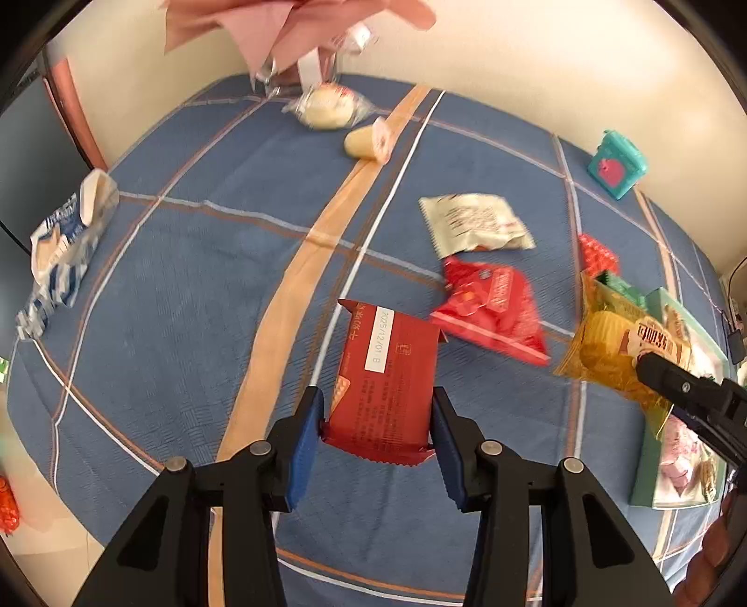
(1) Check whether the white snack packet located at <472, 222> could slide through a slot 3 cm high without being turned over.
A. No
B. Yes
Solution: B
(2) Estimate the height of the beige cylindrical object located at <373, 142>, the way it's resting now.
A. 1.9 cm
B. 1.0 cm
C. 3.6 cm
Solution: C
